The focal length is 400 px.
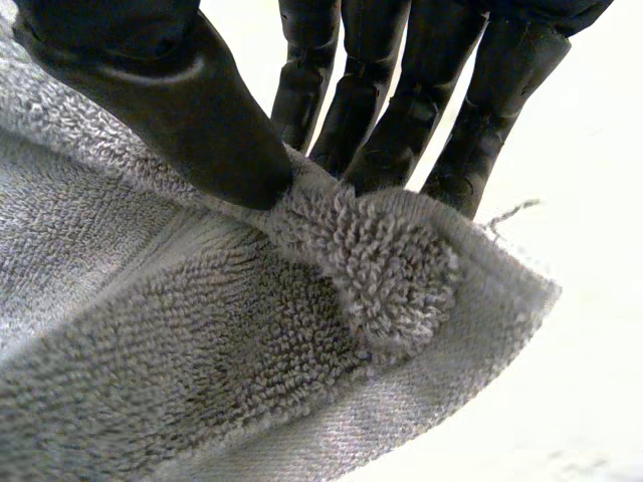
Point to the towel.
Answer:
(252, 373)

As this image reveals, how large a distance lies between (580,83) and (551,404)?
465 mm

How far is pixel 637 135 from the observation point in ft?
1.726

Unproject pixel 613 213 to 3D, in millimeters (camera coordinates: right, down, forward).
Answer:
(408, -34, 541)

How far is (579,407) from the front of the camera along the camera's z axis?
0.565 meters

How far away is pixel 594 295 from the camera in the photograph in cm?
55.3

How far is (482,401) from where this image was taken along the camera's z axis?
0.618 metres

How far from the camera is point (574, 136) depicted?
21.93 inches

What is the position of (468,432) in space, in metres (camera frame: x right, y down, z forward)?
(0.242, 0.313, 0.631)

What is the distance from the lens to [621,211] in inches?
21.13

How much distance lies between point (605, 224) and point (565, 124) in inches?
5.99

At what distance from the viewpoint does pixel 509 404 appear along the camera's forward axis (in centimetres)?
60.4

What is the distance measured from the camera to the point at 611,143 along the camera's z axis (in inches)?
21.20

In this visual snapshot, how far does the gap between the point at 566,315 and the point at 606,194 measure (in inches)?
7.08

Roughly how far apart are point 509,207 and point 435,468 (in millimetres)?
446
